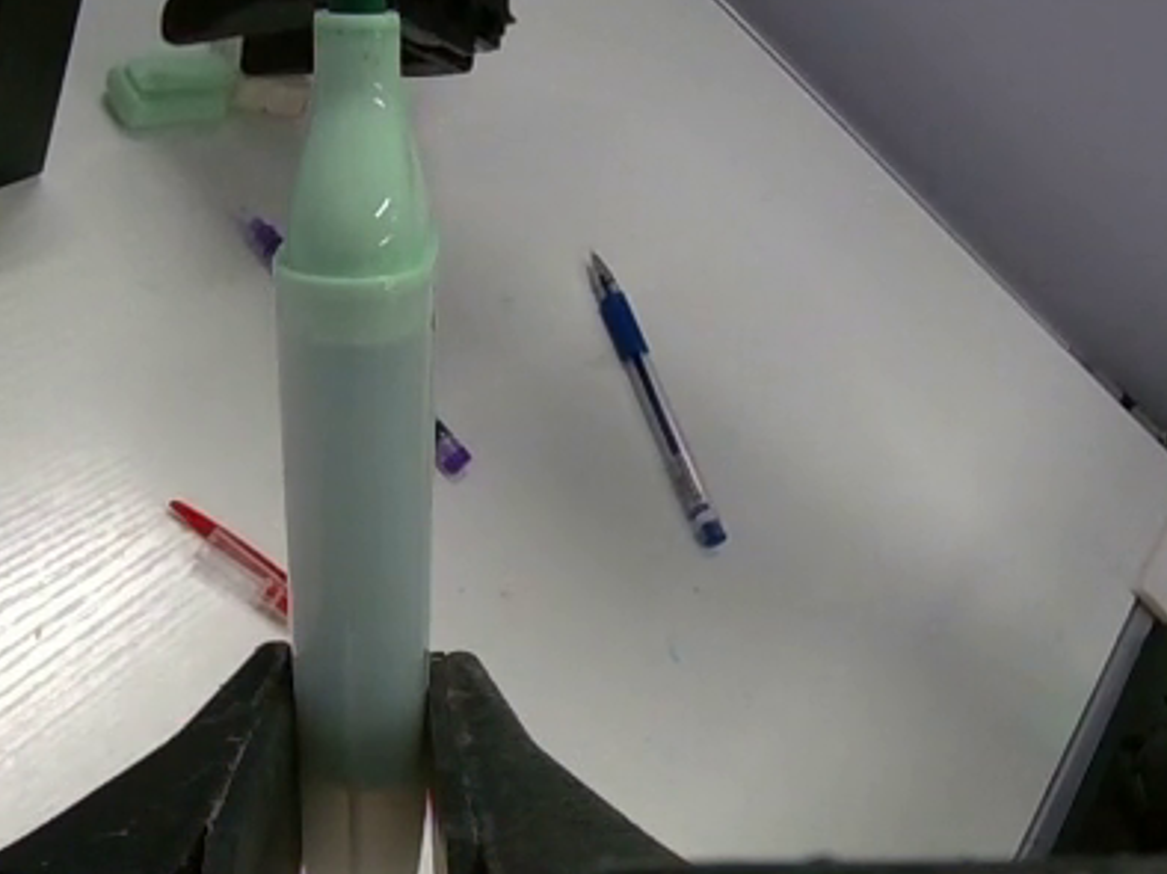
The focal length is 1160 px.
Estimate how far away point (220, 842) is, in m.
0.086
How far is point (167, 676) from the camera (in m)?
0.320
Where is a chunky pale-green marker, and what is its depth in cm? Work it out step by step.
Location: (353, 499)
Edge pixels: (283, 435), (434, 437)
Size in pixels = √((434 - 283)² + (437 - 435)²) = 151 px
Real size ≈ 1.4 cm
Distance from the camera = focal length · real size / size in pixels = 1160 · 1.4 / 151 = 10.8 cm
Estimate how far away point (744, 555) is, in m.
0.439
